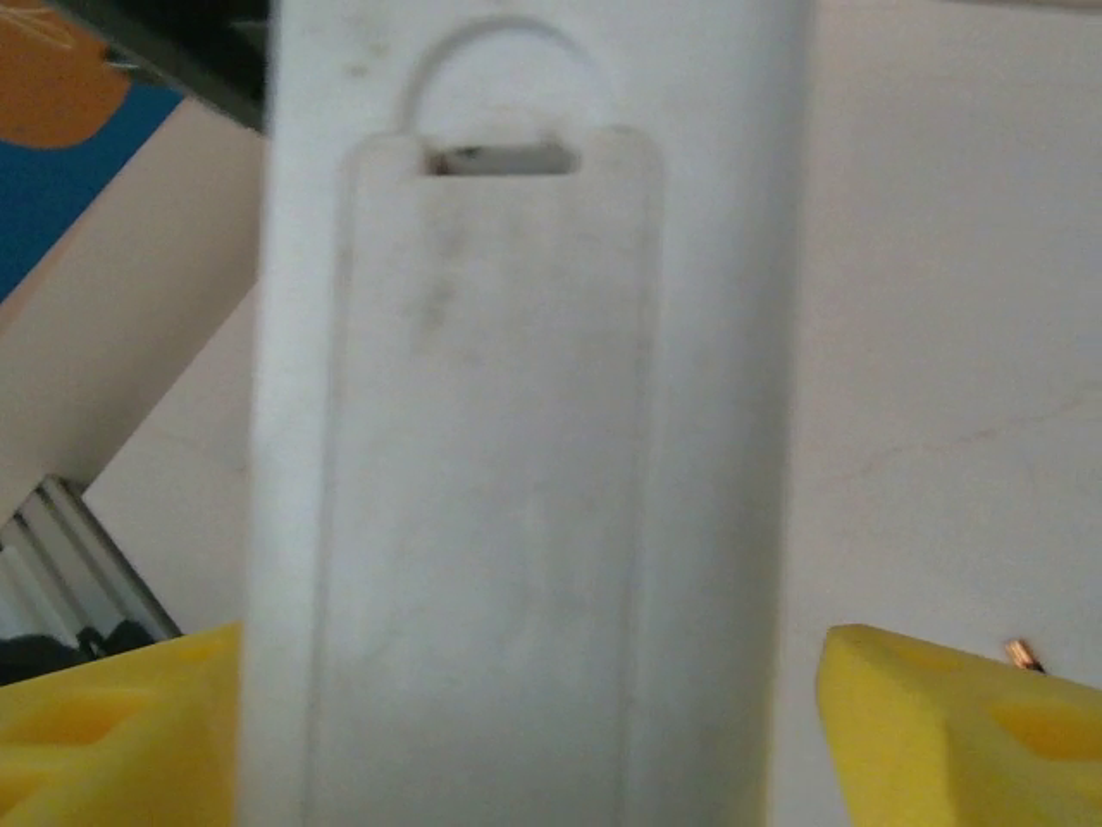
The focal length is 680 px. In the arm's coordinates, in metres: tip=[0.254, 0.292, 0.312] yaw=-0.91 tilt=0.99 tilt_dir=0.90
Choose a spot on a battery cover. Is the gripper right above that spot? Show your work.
Battery cover: pixel (501, 519)
Where the gripper would land: (557, 655)
Offset right in the image ≈ 0.013 m (measured in the arm's xy plane; from this camera angle, the point appears left of the landing spot)
Offset up in the image ≈ 0.002 m
Image right, in the arm's axes = (cos(yaw), sin(yaw)) = (cos(-0.91), sin(-0.91)) = (0.614, -0.790)
Image up, in the arm's axes = (-sin(yaw), cos(yaw)) = (0.790, 0.614)
Move = offset right · image right + offset up · image up = 0.013 · (0.614, -0.790) + 0.002 · (0.790, 0.614) = (0.010, -0.009) m
New position = tip + move = (0.254, 0.292) + (0.010, -0.009) = (0.264, 0.283) m
Distance to move = √(0.010² + (-0.009)²) = 0.013 m
Lined up (within 0.02 m)? 0.013 < 0.02, so yes
